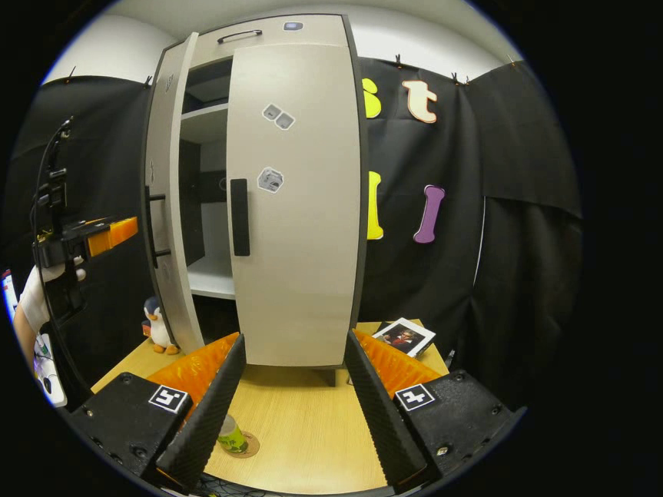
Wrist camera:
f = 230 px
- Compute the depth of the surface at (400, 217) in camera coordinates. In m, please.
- The surface at (400, 217) lies at roughly 1.006 m from the camera.
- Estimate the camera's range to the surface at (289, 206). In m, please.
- The depth of the surface at (289, 206) is 0.410 m.
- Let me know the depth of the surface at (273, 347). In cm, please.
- The surface at (273, 347) has a depth from the camera of 49.6 cm.
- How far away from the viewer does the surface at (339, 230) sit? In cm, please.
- The surface at (339, 230) has a depth from the camera of 43.4 cm.
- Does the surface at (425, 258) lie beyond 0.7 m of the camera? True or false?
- True.
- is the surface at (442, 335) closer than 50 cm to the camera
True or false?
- False.
